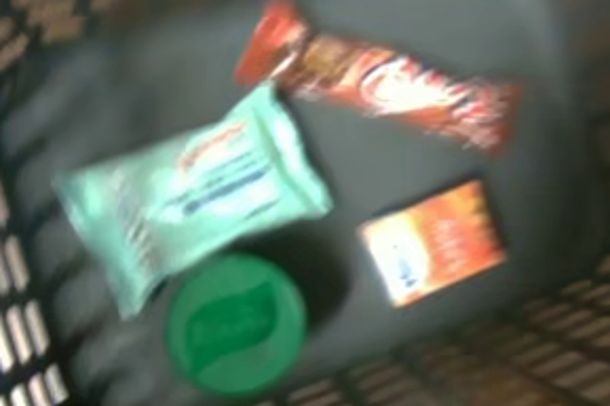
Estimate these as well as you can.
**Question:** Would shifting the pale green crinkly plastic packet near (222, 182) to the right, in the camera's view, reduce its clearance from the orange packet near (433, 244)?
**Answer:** yes

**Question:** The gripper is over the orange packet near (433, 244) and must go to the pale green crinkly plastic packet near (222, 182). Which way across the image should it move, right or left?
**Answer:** left

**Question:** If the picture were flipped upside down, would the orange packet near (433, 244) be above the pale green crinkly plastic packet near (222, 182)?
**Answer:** yes

